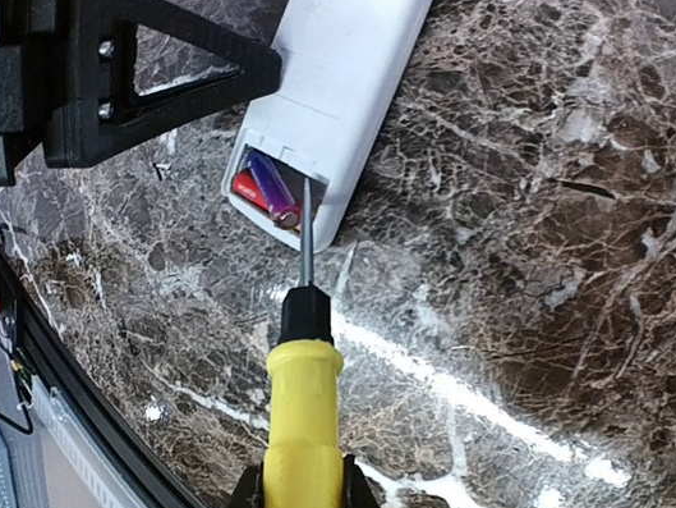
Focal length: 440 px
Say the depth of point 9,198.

about 39.8cm

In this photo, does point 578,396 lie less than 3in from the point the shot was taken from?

no

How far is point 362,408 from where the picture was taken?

about 16.3cm

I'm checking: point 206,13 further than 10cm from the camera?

yes

